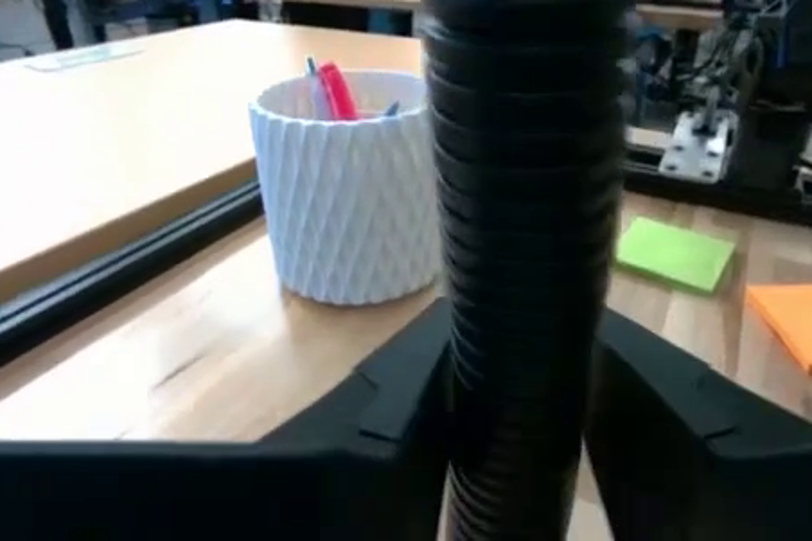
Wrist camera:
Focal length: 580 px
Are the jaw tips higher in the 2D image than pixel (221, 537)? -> Yes.
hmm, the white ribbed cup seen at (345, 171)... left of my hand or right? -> Left.
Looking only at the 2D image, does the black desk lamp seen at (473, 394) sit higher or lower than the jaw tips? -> The black desk lamp seen at (473, 394) is lower in the 2D image.
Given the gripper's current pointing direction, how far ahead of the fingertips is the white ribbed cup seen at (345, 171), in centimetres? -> About 20.0 cm.
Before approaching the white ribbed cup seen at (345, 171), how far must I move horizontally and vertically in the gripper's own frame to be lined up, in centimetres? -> It's 7.4 cm left and 2.4 cm down in the gripper's frame.
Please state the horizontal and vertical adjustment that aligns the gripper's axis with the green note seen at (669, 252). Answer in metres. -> To line the gripper up with the green note seen at (669, 252) in its own frame, it should move 0.132 m right and 0.106 m down.
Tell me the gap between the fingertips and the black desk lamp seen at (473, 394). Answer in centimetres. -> approx 3.5 cm
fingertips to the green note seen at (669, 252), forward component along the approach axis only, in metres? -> 0.285 m from the fingertips.
